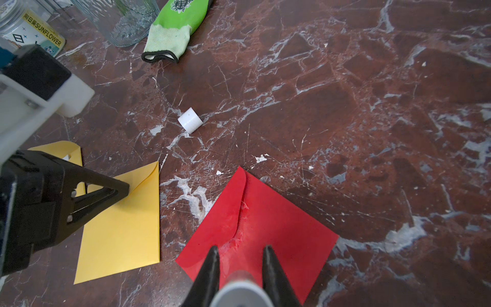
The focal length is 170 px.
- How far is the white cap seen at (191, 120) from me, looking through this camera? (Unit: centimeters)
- It's roughly 21 cm from the lens.
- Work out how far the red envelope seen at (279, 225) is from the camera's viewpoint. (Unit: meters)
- It's 0.16 m away.
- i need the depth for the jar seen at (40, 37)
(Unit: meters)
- Estimated at 0.38 m.
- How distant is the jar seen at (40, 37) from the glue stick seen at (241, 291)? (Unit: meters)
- They're about 0.62 m apart.
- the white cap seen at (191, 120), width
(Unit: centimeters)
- My estimate is 2 cm.
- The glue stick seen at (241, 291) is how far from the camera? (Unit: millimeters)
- 67 mm, roughly.
